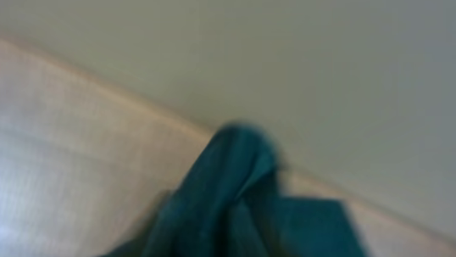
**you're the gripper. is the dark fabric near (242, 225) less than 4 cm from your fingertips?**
Yes

